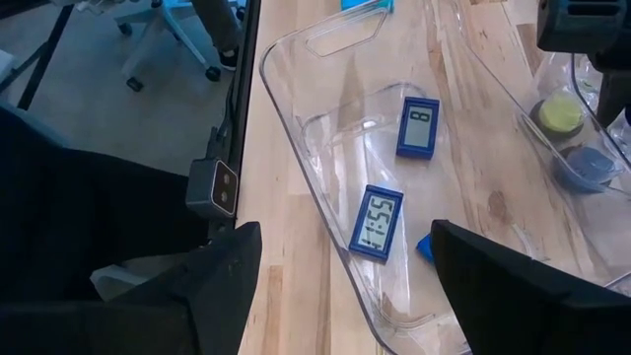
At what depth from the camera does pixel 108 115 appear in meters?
1.518

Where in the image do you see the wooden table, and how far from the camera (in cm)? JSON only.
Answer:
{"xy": [286, 295], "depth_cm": 28.4}

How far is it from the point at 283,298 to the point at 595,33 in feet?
0.925

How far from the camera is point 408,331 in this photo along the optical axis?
0.855 ft

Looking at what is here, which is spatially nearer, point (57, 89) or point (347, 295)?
point (347, 295)

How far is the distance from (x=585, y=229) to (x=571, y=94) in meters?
0.145

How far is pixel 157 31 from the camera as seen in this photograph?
61.71 inches

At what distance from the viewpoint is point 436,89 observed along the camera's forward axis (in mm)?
352

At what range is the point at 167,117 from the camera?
1466 mm

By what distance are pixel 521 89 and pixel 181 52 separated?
1671mm

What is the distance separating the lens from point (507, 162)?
308 mm

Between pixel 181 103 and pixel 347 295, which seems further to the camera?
pixel 181 103

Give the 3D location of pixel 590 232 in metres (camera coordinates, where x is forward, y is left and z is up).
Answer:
(0.273, -0.232, -0.047)

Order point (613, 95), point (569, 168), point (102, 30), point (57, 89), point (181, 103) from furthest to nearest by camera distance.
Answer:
point (102, 30) > point (57, 89) > point (181, 103) > point (569, 168) > point (613, 95)

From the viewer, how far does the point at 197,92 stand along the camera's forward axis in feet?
4.925

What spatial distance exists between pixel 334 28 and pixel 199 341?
0.413 m

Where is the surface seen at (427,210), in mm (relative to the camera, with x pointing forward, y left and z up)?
(299, -99, -30)

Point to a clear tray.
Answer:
(295,128)

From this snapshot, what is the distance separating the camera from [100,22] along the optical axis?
5.928 ft
